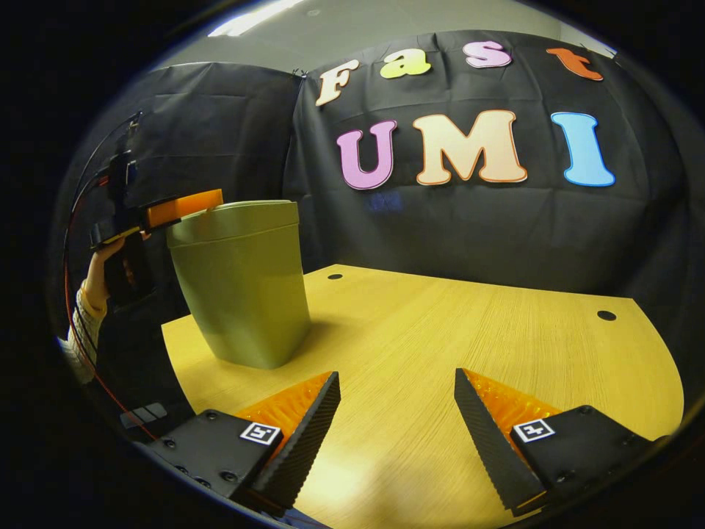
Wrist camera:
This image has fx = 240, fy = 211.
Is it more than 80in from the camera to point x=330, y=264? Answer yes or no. no
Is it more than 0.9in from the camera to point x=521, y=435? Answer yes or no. yes
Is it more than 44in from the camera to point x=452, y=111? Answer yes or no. no
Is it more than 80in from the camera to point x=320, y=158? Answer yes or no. no
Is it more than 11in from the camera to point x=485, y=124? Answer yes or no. yes
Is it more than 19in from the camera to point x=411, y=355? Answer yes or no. no
